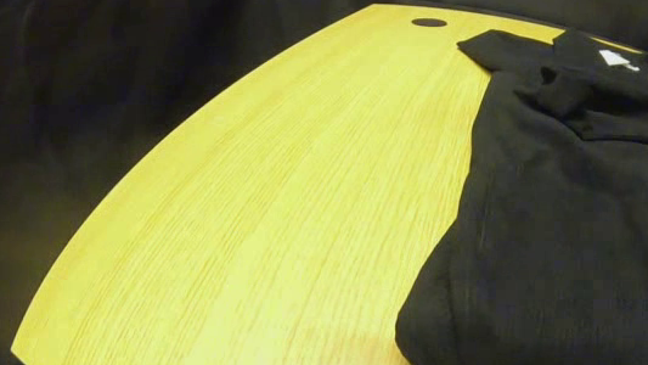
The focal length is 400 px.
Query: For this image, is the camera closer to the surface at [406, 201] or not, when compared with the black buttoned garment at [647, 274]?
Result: Nope
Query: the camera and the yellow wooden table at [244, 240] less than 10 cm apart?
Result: Nope
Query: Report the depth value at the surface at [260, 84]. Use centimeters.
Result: 37.8
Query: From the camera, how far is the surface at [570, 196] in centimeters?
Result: 19.6
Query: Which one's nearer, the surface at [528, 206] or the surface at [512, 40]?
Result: surface at [528, 206]
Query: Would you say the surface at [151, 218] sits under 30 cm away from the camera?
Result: Yep
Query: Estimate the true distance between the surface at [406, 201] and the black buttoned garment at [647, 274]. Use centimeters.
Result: 14.2
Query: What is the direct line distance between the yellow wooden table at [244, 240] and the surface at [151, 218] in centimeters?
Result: 7.8
